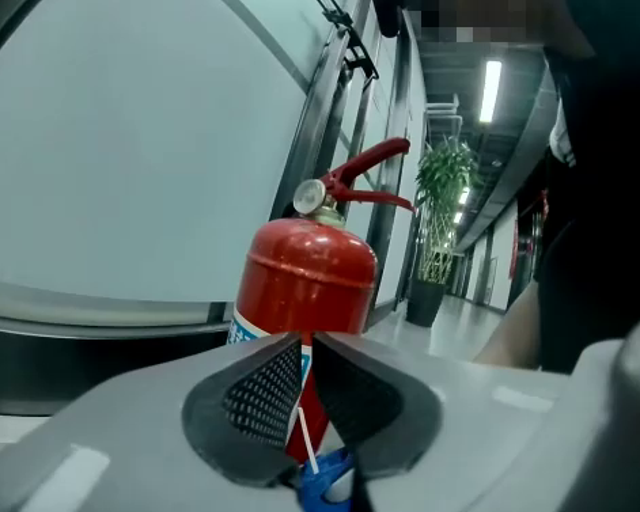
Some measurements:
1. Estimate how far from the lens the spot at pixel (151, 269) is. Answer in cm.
Roughly 27 cm from the viewpoint.
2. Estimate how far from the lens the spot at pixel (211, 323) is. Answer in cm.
Roughly 39 cm from the viewpoint.
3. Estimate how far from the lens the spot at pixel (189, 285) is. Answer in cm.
Roughly 33 cm from the viewpoint.
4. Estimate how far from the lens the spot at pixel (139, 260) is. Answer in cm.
Roughly 25 cm from the viewpoint.
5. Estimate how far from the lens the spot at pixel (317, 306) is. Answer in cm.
Roughly 15 cm from the viewpoint.
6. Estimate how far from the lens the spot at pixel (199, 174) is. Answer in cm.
Roughly 30 cm from the viewpoint.
